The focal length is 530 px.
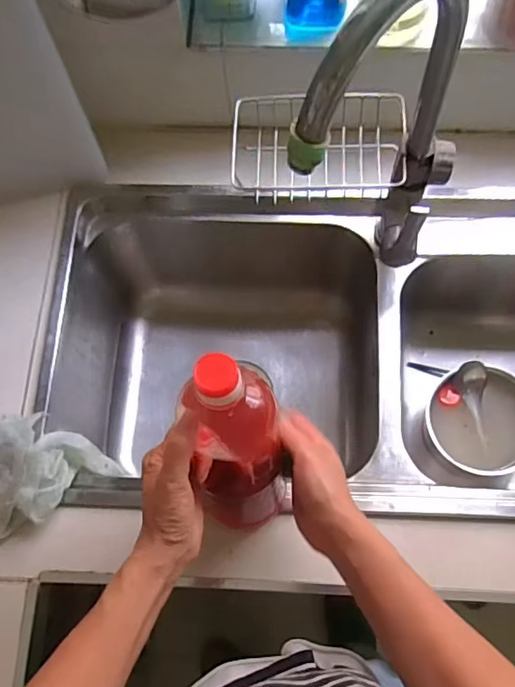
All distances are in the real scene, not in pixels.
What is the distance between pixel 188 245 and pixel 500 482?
1.878ft

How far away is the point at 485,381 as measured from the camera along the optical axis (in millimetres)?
728

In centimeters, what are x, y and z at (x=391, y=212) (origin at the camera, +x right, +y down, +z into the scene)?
(16.1, -14.2, 65.8)

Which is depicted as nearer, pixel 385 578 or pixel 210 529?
pixel 385 578

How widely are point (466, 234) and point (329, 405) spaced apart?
0.310m

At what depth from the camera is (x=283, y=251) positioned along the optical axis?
836 millimetres

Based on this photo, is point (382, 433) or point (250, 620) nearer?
point (382, 433)

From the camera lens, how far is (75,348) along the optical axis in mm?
712

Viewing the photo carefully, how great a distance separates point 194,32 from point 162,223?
0.748ft

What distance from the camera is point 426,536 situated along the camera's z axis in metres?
0.540

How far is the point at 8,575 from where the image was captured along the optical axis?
56.6 centimetres

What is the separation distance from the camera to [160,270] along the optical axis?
845 millimetres

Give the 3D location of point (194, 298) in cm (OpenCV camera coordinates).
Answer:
(-9.3, -5.6, 86.4)

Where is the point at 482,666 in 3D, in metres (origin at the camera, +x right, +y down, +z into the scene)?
(0.156, 0.224, 0.321)

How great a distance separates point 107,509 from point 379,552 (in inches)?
13.82

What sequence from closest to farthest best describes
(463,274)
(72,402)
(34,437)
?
(34,437) → (72,402) → (463,274)

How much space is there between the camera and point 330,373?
0.844m

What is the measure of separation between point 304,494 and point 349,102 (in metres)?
0.438

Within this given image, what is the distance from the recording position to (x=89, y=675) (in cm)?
32.8

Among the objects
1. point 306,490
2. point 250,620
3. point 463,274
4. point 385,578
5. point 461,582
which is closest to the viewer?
point 385,578

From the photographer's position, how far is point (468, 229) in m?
0.773

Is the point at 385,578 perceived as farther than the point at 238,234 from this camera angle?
No

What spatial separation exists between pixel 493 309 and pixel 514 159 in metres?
0.204
